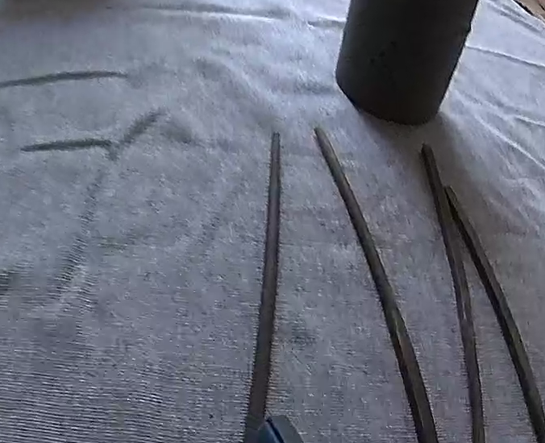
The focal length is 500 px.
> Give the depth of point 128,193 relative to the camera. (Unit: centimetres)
The camera is 22.7 cm from point 128,193.
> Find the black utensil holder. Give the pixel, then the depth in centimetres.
407,40, 27.0 cm
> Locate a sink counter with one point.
There isn't a sink counter in this view.
